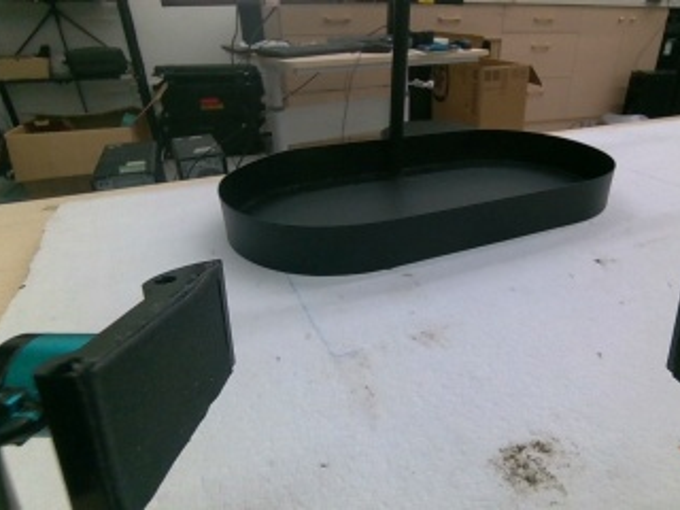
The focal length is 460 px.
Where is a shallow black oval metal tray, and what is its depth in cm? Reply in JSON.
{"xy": [368, 207], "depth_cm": 34.5}
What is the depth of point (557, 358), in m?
0.201
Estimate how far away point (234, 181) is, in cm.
32.5
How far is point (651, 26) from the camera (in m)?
3.067
